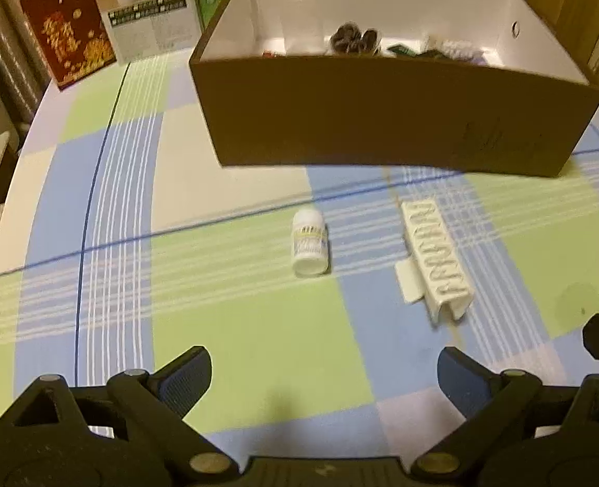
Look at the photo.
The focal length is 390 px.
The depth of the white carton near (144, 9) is 414 mm.
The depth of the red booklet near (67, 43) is 410 mm.
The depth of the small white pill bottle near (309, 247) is 275 mm.
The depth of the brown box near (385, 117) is 291 mm.
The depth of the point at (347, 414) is 234 mm.
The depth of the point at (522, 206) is 312 mm.
